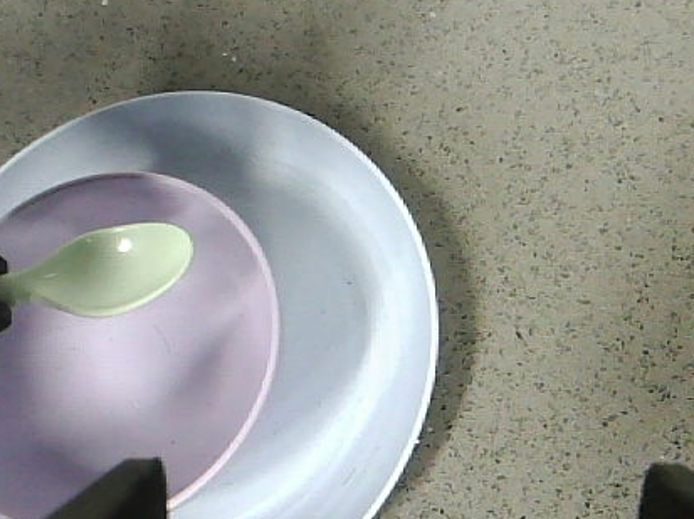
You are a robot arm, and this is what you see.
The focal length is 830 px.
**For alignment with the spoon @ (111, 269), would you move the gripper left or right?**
left

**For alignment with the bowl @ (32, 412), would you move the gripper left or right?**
left

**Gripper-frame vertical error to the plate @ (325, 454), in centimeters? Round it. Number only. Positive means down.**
10

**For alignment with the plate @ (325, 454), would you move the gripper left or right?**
left

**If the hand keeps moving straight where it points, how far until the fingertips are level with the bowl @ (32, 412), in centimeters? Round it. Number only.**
19

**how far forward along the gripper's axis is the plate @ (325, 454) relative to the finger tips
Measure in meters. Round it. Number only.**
0.18

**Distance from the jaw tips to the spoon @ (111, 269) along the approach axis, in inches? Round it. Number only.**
7

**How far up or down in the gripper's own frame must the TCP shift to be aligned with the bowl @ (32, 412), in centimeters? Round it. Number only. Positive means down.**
9

